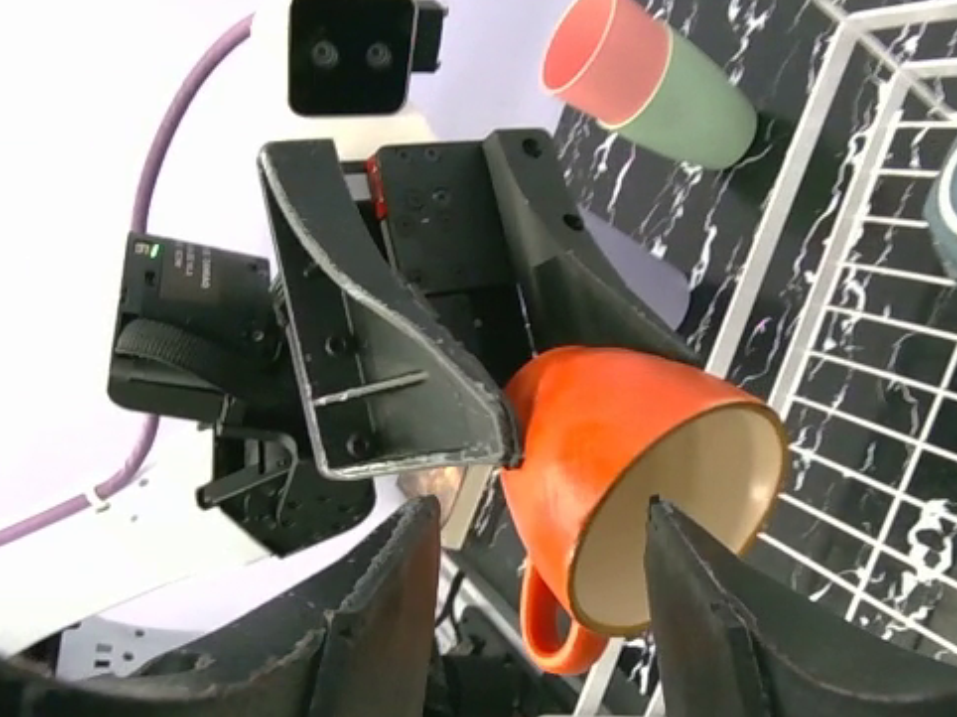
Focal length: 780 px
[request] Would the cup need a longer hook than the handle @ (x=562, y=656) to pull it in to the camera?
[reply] yes
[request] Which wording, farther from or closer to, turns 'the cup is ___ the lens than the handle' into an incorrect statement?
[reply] closer to
